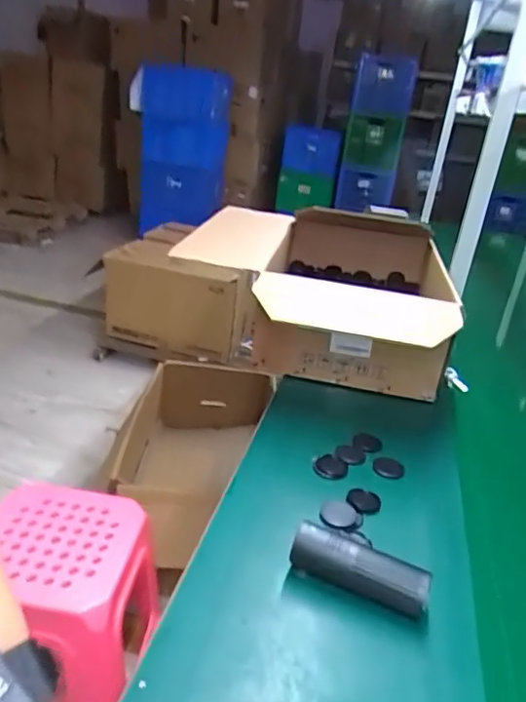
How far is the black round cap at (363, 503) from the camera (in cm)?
81.9
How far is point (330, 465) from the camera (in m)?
0.883
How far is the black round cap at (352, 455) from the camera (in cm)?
92.7
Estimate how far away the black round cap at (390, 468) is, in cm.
90.0
